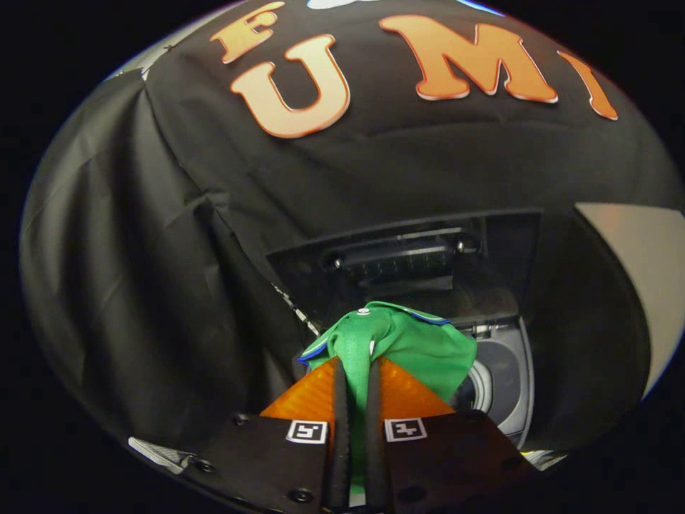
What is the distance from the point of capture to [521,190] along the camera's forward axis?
17.04 inches

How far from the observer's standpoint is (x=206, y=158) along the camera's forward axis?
537mm

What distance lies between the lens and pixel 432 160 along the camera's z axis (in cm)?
46.8

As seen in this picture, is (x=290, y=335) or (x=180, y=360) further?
(x=290, y=335)

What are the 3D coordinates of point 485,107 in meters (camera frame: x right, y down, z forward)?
(0.314, -0.396, 0.328)

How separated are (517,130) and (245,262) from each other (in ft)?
3.046

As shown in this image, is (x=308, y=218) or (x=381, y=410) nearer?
(x=381, y=410)

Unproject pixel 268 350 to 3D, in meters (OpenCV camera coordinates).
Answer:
(-0.320, 0.449, 0.866)

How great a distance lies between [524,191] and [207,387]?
1.151m

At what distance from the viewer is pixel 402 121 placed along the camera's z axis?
16.64 inches

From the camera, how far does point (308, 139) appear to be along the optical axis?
50.6 centimetres

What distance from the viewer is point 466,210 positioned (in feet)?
1.715

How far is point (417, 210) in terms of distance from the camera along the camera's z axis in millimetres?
569

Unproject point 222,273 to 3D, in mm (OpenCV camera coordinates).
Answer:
(-392, 60, 674)

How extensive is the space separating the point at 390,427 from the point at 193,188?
29.67 inches

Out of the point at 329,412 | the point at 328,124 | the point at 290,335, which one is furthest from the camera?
the point at 290,335

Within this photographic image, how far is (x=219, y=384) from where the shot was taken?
0.580m

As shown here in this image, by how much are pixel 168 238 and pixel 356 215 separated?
1.770 feet

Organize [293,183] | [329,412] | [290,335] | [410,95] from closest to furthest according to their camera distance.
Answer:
[329,412]
[410,95]
[293,183]
[290,335]

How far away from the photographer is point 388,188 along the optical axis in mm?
551

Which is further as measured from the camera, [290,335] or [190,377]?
[290,335]

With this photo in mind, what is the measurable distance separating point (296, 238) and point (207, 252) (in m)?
0.293

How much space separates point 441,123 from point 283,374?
1.157 m
